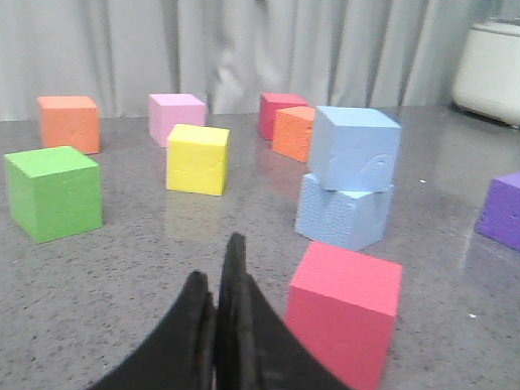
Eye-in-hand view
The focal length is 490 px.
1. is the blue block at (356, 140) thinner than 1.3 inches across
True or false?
False
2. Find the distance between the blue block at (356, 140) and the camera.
Roughly 16.5 inches
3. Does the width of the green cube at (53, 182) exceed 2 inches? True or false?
True
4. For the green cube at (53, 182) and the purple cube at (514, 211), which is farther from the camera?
The purple cube
